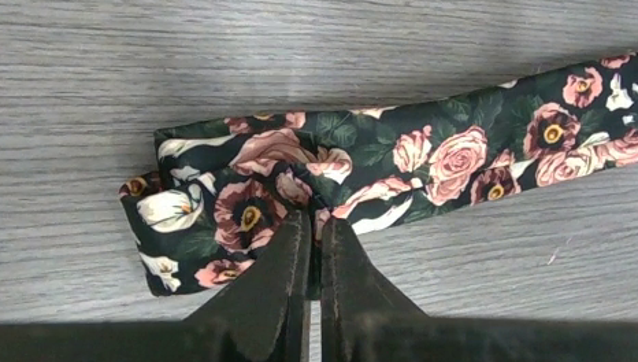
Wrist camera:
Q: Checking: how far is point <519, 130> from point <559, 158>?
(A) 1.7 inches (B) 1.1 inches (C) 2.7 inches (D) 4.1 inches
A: B
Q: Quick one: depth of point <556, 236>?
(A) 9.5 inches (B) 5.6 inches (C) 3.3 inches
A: A
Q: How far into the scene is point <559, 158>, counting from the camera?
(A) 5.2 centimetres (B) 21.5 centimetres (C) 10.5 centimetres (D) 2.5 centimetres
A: B
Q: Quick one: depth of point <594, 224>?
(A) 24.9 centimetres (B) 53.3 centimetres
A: A
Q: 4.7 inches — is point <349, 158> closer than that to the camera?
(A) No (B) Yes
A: A
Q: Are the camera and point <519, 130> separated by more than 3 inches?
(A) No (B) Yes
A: B
